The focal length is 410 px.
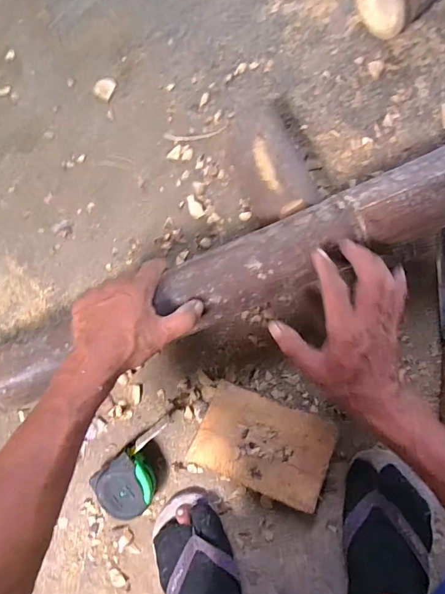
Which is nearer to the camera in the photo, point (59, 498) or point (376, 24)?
point (59, 498)

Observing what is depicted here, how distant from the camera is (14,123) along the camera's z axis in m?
0.589

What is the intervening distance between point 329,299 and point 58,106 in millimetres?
471

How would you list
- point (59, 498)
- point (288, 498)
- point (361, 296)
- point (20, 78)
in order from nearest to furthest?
point (59, 498), point (361, 296), point (288, 498), point (20, 78)

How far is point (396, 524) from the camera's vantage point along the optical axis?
18.50 inches

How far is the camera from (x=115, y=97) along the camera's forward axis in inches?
22.95

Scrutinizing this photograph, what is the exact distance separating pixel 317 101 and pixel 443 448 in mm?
441

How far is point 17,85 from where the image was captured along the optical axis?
1.942 ft

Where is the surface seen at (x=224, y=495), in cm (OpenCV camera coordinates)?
(0.1, 27.3, 53.3)

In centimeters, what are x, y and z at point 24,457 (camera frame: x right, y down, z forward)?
(-16.9, 13.7, 32.3)

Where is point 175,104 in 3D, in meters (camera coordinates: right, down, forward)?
(-0.067, -0.261, 0.578)

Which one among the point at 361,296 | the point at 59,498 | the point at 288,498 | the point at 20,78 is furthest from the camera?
the point at 20,78

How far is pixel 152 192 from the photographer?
57.1 centimetres

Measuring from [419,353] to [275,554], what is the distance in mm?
326

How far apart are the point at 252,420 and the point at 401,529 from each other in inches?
8.25

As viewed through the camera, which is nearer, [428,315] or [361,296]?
[361,296]

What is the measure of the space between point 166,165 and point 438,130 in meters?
0.348

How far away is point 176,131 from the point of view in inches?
22.69

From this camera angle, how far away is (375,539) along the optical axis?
472mm

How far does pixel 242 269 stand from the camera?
0.444 m

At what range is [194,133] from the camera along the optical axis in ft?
1.880

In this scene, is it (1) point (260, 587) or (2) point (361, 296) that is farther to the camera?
(1) point (260, 587)

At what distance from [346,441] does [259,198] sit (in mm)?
333
